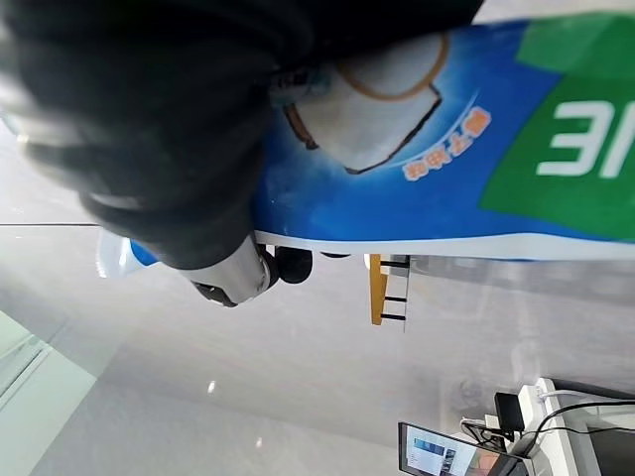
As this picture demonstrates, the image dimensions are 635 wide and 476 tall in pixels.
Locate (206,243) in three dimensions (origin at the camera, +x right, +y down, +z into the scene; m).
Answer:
(-0.027, -0.003, 0.087)

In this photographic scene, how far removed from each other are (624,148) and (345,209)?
75 millimetres

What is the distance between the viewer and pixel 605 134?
0.252ft

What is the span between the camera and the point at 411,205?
10.2cm

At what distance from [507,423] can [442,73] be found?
2.747ft

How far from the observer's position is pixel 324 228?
116 millimetres

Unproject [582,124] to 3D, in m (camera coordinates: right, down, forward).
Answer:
(0.070, -0.033, 0.077)

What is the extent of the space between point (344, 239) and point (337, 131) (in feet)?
0.125

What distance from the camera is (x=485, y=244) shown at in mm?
95

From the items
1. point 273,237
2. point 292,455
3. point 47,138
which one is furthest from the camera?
point 292,455

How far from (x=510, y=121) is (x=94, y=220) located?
0.364 feet

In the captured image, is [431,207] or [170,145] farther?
[431,207]

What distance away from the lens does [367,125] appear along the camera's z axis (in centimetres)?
9.2

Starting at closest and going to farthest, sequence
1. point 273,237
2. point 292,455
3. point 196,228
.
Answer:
point 196,228
point 273,237
point 292,455

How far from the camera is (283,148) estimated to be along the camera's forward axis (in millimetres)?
108

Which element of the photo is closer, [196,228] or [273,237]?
[196,228]

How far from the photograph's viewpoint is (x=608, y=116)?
0.074 meters

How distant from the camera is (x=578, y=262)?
43.8cm

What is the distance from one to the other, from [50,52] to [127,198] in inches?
1.12

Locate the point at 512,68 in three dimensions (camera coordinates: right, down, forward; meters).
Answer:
(0.049, -0.043, 0.073)

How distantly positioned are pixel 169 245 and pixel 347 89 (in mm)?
62

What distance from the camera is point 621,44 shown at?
0.177ft

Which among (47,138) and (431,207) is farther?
(431,207)
